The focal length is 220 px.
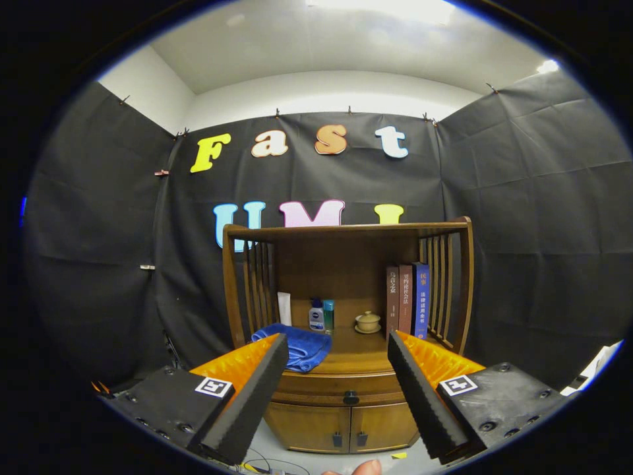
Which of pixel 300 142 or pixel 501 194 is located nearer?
pixel 501 194

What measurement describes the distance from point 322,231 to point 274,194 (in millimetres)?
847

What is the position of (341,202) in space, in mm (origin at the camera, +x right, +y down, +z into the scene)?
(140, -224, 1197)

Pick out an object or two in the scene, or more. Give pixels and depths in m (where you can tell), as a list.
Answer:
- worktop (351, 359): 0.487 m
- saucer (372, 331): 0.634 m
- small white bottle (317, 316): 0.722 m
- dark knob (350, 397): 0.385 m
- white tube (284, 309): 0.717 m
- cabinet (344, 422)

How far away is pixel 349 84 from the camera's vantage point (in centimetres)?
141.7

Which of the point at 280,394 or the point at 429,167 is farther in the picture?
the point at 429,167

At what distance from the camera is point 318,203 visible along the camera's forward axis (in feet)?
3.95

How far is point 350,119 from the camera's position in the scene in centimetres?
131.1

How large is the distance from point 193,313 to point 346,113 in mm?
1872

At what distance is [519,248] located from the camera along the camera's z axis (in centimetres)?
65.1

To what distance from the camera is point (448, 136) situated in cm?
116.4

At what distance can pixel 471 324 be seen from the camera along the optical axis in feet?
2.80

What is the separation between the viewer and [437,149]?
4.074 ft

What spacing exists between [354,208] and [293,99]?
1196 millimetres

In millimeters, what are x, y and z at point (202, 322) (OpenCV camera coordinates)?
(-743, 598, 1135)

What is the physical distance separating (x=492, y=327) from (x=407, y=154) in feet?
4.27

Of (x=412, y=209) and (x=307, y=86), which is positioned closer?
(x=412, y=209)

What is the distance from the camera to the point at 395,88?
1.38 meters
